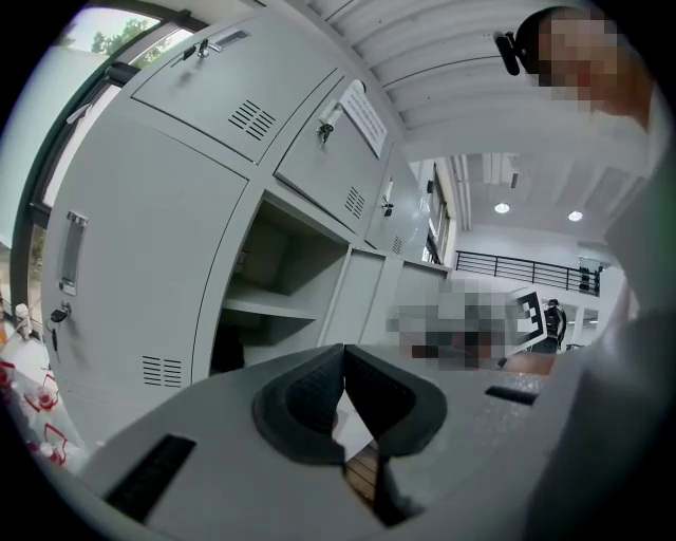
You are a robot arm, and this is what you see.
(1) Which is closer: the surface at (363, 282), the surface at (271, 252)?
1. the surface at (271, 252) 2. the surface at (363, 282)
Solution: 2
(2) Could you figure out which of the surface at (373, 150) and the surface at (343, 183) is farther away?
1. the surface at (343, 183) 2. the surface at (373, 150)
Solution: 2
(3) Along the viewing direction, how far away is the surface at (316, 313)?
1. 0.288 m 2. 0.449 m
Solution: 2
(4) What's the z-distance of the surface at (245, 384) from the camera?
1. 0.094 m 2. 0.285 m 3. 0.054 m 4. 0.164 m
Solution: 3
